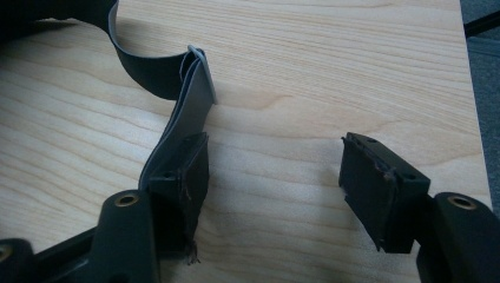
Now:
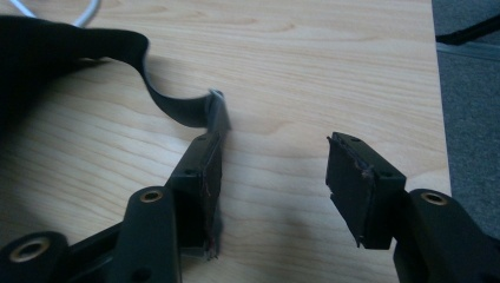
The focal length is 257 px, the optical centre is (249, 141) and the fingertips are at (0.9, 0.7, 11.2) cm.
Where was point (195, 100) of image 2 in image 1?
[168, 60]
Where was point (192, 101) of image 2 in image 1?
[165, 62]
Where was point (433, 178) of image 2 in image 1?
[464, 166]
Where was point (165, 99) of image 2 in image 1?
[133, 59]
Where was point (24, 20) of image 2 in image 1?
out of view
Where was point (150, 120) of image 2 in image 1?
[119, 91]
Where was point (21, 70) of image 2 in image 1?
out of view
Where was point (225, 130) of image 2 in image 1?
[208, 104]
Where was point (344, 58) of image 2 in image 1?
[354, 26]
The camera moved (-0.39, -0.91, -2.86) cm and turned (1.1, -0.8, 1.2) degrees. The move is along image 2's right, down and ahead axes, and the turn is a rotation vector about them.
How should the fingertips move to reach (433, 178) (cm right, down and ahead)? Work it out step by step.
Match in image 1: (464, 166)
Lens distortion: small
With the camera's turn undone = (464, 166) rotated by (-1.1, 0.8, -1.2) degrees = (471, 167)
Shift in x = 471 - 433 = 38 px
Pixels from centre = 471 - 249 = 222 px
Depth = (focal length * move right - pixels from centre * move ahead) / shift = (257 * (-0.39) - 222 * (-2.86)) / 38 = (-100.23 - (-634.92)) / 38 = 534.69 / 38 = 14.1 cm
Right of the camera = (x - centre x) * depth / focal length = (433 - 249) * 14.1 / 257 = 10.1 cm
Down from the camera = (y - centre y) * depth / focal length = (178 - 141) * 14.1 / 257 = 2.0 cm
From the fingertips = (right, down, depth) - fingertips = (10.1, 2.0, 14.1) - (0.9, 0.7, 11.2) = (9.2, 1.3, 2.9) cm
Is that point where the fingertips would close? no
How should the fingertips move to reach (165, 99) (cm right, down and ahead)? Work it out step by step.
Match in image 1: (133, 59)
Lens distortion: small
With the camera's turn undone = (133, 59) rotated by (-1.1, 0.8, -1.2) degrees = (136, 67)
Shift in y = 67 - 99 = -32 px
Pixels from centre = 67 - 141 = -74 px
Depth = (focal length * move down - pixels from centre * move ahead) / shift = (257 * (-0.91) - (-74) * (-2.86)) / (-32) = (-233.87 - 211.64) / (-32) = -445.51 / (-32) = 13.9 cm
Right of the camera = (x - centre x) * depth / focal length = (165 - 249) * 13.9 / 257 = -4.5 cm
Down from the camera = (y - centre y) * depth / focal length = (99 - 141) * 13.9 / 257 = -2.3 cm
From the fingertips = (right, down, depth) - fingertips = (-4.5, -2.3, 13.9) - (0.9, 0.7, 11.2) = (-5.4, -3.0, 2.7) cm
Is that point where the fingertips would close? no
